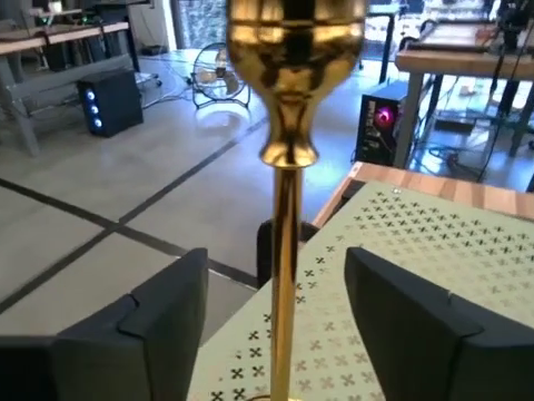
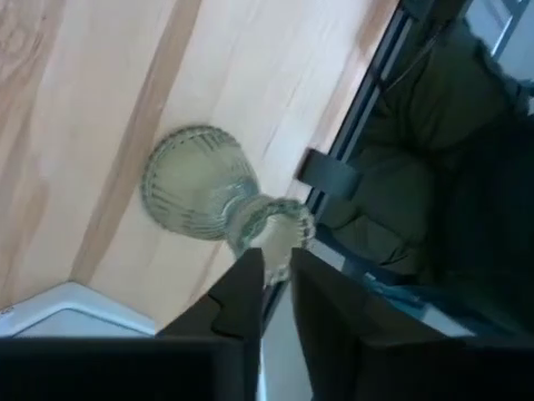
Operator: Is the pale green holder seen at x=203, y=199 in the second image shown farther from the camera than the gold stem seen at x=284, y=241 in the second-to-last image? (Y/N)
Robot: Y.
